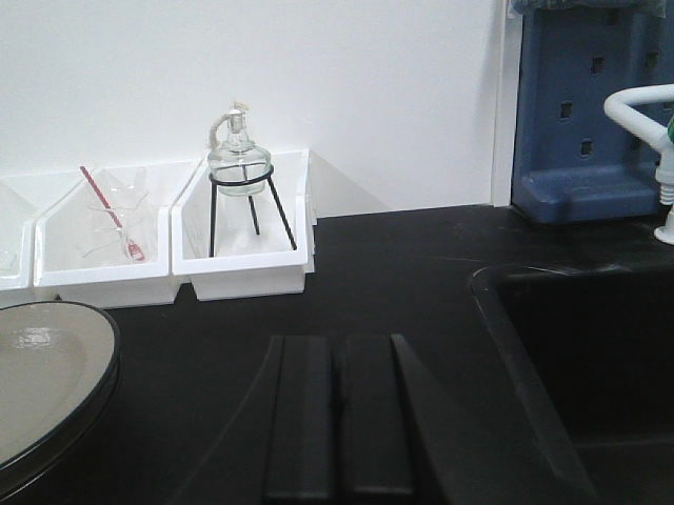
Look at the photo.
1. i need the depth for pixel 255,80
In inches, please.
roughly 28.3 inches
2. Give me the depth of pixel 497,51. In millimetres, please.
roughly 702 millimetres
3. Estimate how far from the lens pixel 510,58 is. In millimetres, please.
roughly 695 millimetres
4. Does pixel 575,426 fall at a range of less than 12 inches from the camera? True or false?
false
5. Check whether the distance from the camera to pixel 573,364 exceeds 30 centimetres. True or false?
true
